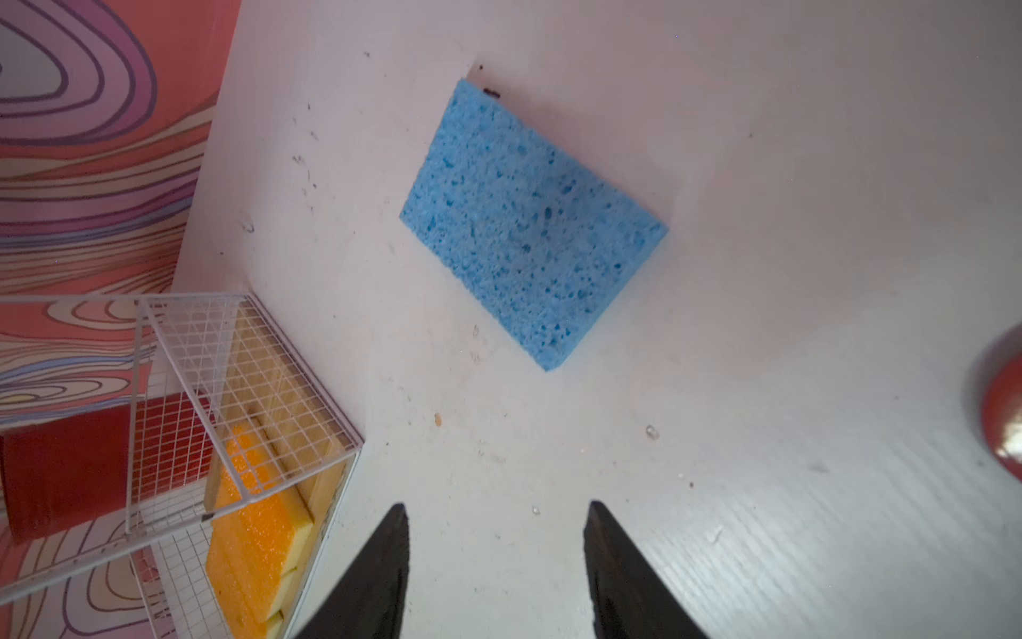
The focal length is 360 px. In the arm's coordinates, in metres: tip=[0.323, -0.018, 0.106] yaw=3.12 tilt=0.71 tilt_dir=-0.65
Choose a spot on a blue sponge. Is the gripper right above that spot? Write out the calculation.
Blue sponge: pixel (544, 240)
Where the gripper would land: (597, 417)
Error right in the image: about -0.020 m
Error up in the image: about 0.078 m
Image right, in the arm's axes = (cos(yaw), sin(yaw)) = (cos(3.12), sin(3.12)) = (-1.000, 0.022)
Image up, in the arm's axes = (-sin(yaw), cos(yaw)) = (-0.022, -1.000)
Move = error right * image right + error up * image up = -0.020 * (-1.000, 0.022) + 0.078 * (-0.022, -1.000) = (0.018, -0.078) m
Target = tip + move = (0.323, -0.018) + (0.018, -0.078) = (0.341, -0.096) m
Length of the move = sqrt(0.018^2 + (-0.078)^2) = 0.080 m
Lined up (within 0.02 m)? 0.080 >= 0.02, so no
